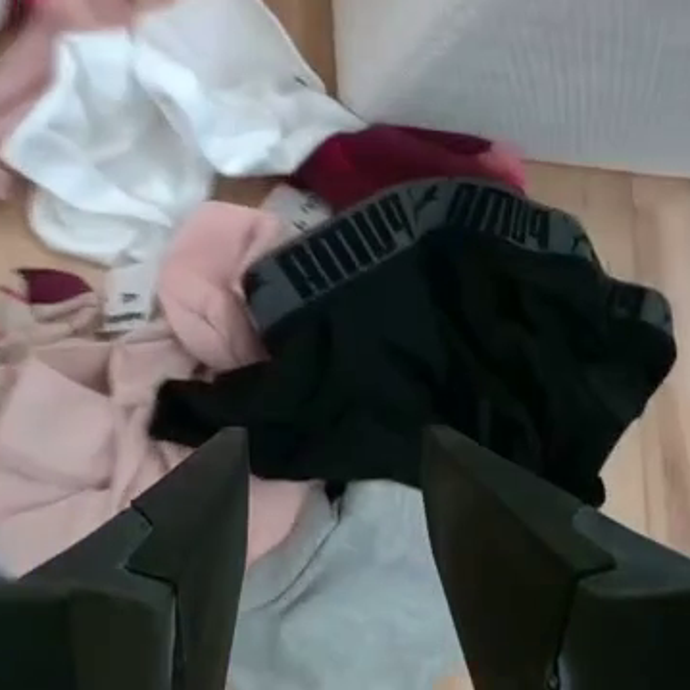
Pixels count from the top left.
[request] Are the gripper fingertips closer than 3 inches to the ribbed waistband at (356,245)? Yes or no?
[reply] no
